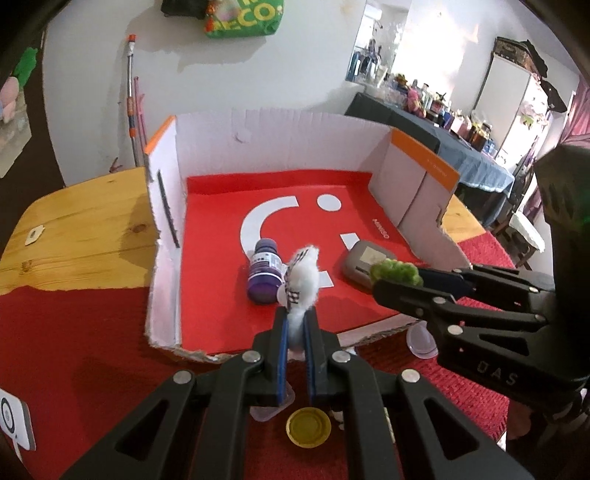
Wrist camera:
Operator: From this vantage point, how far off is the purple bottle at (264, 271)?
[A] 593 mm [B] 169 mm [C] 390 mm [D] 256 mm
Robot: [B] 169 mm
Operator: Based on this photo, what's the distance between the white cotton wad at (304, 275) and the spot at pixel (323, 210)?
[A] 185 mm [B] 327 mm
Robot: [A] 185 mm
Operator: distance camera the spot at pixel (189, 124)
[A] 121 mm [B] 191 mm
Robot: [B] 191 mm
Operator: Who's farther from the camera here, the spot at pixel (328, 434) or the open cardboard box at (280, 137)?
[A] the spot at pixel (328, 434) [B] the open cardboard box at (280, 137)
Robot: [B] the open cardboard box at (280, 137)
Operator: What distance separates the white cotton wad at (304, 275) from the camera?
[A] 156 mm [B] 107 mm
Robot: [B] 107 mm
Operator: Distance of the yellow cap at (309, 428) from the lens?
[A] 29 mm [B] 123 mm [C] 60 mm
Robot: [B] 123 mm
Operator: How far from the camera would you say the spot at pixel (343, 367) is?
[A] 140 mm [B] 71 mm [C] 277 mm [D] 549 mm
Robot: [B] 71 mm
Operator: From this vantage point, how far off is the spot at pixel (323, 210)?
[A] 177 mm [B] 278 mm
Robot: [B] 278 mm
